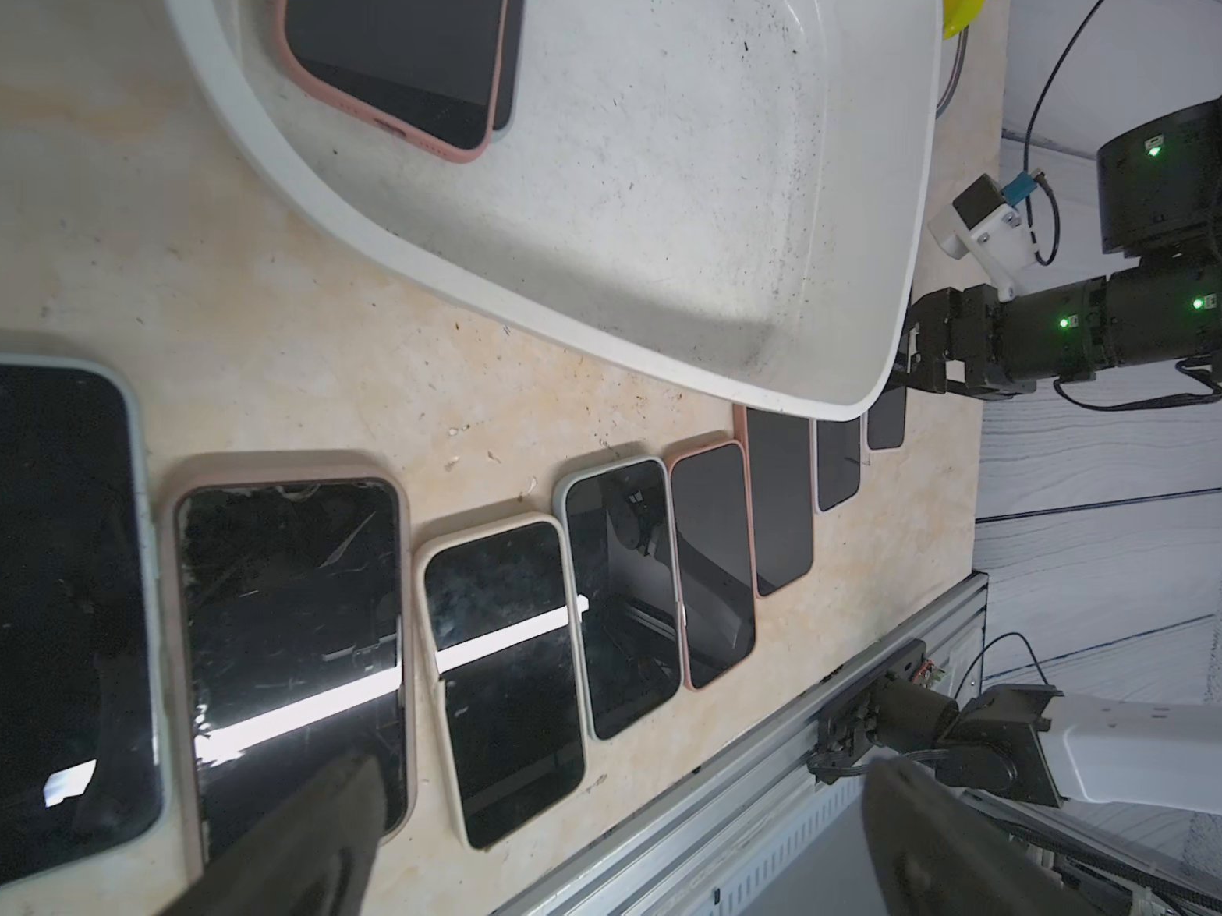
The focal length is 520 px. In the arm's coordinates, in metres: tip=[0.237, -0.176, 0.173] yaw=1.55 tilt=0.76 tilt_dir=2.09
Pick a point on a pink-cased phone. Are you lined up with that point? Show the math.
Pink-cased phone: pixel (309, 83)
Spot straight below the gripper: (367, 573)
Error right in the image: about -0.013 m
Error up in the image: about 0.167 m
Image right, in the arm's axes = (cos(yaw), sin(yaw)) = (cos(1.55), sin(1.55)) = (0.021, 1.000)
Image up, in the arm's axes = (-sin(yaw), cos(yaw)) = (-1.000, 0.021)
Move = error right * image right + error up * image up = -0.013 * (0.021, 1.000) + 0.167 * (-1.000, 0.021) = (-0.167, -0.009) m
Goal = tip + move = (0.237, -0.176) + (-0.167, -0.009) = (0.070, -0.185) m
Distance to move = sqrt((-0.167)^2 + (-0.009)^2) = 0.167 m
Lined up (within 0.02 m)? 0.167 >= 0.02, so no
